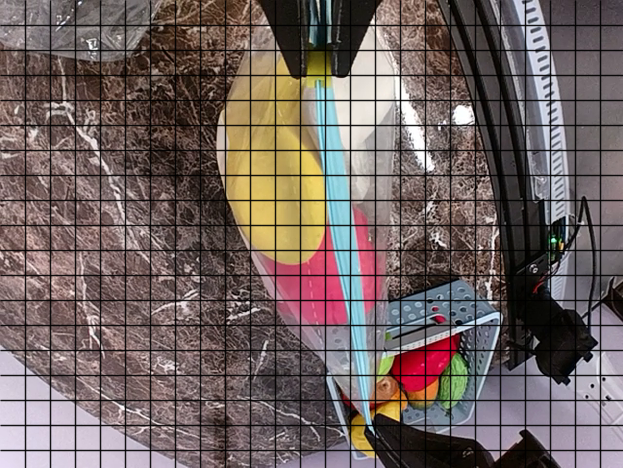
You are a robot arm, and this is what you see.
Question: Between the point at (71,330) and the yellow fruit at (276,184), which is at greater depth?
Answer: Of the two, the point at (71,330) and the yellow fruit at (276,184), the farther is the point at (71,330).

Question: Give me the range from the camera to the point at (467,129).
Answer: The camera is separated from the point at (467,129) by 303 mm.

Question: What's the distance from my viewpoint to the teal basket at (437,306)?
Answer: Measured from the camera, the teal basket at (437,306) is 364 mm away.

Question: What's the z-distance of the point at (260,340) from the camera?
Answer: Along the camera's viewing axis, the point at (260,340) is 391 mm out.

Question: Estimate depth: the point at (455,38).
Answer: The point at (455,38) has a depth from the camera of 254 mm.

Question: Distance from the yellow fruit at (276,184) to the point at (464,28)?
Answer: Taking depth into account, the point at (464,28) and the yellow fruit at (276,184) are 252 mm apart.

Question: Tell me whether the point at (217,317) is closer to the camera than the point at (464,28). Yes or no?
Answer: no

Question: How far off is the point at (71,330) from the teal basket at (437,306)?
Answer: From the teal basket at (437,306) to the point at (71,330) it is 456 mm.

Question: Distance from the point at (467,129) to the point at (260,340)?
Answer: The 3D distance between the point at (260,340) and the point at (467,129) comes to 336 mm.

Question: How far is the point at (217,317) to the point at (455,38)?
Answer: The straight-line distance between the point at (217,317) and the point at (455,38) is 380 mm.

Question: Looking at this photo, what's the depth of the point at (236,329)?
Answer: The z-distance from the camera to the point at (236,329) is 374 mm.

